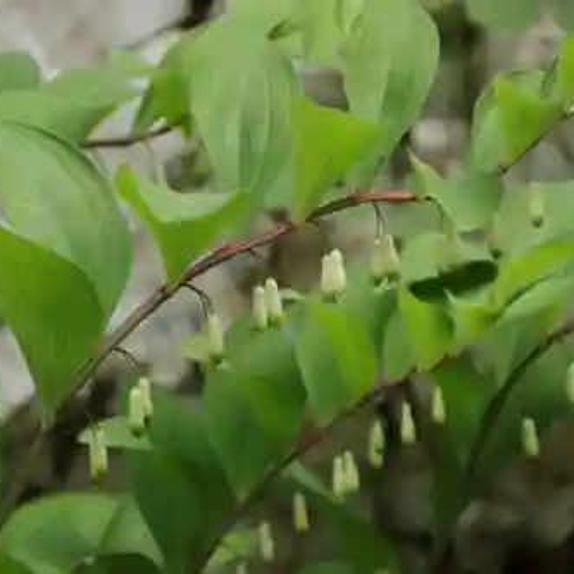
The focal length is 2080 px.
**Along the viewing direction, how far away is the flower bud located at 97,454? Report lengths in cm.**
71.6

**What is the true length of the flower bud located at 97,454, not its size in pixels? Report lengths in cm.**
1.8

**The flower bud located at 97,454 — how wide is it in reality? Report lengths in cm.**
0.5

